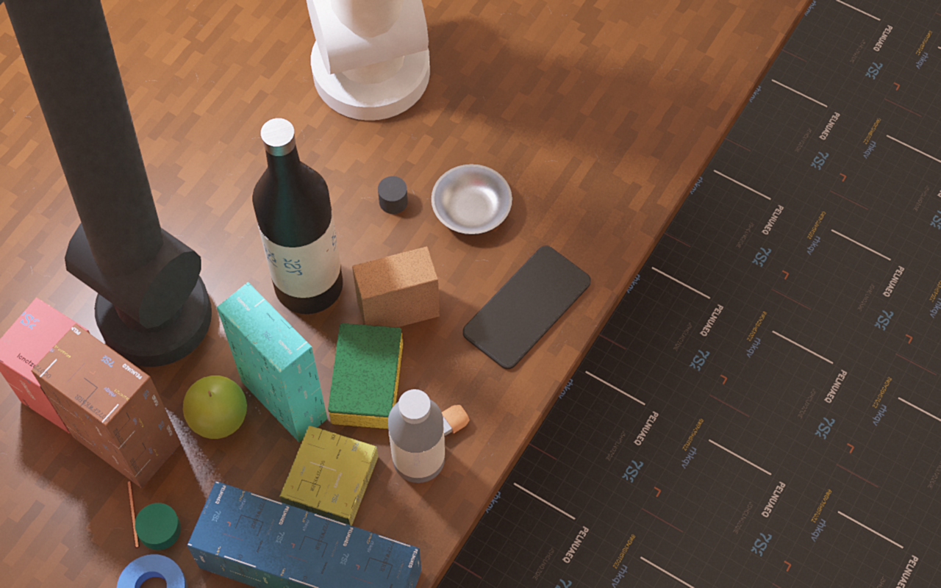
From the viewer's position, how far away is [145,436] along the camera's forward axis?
145.7 centimetres

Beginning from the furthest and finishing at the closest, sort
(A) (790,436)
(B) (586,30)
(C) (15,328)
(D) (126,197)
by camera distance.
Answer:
(A) (790,436)
(B) (586,30)
(C) (15,328)
(D) (126,197)

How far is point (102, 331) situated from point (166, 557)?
0.842 ft

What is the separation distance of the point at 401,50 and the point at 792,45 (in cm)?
110.5

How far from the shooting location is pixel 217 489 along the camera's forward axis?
1441 millimetres

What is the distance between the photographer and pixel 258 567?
140.6cm

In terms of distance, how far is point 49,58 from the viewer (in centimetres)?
116.1

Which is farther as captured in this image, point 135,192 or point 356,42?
point 356,42

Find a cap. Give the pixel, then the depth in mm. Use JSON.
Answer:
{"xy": [392, 195], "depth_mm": 1647}

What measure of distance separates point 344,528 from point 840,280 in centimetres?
117.9

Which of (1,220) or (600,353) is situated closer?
(1,220)

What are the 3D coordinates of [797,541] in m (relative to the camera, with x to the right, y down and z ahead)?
(0.473, 0.358, 2.142)

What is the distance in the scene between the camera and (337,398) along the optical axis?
60.09 inches

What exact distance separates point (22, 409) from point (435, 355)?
0.439 metres

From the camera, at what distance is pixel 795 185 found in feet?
7.923

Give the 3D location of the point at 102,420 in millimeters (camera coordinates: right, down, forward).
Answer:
(-340, 117, 1370)

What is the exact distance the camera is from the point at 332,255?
153.9cm

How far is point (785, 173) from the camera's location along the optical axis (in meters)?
2.426
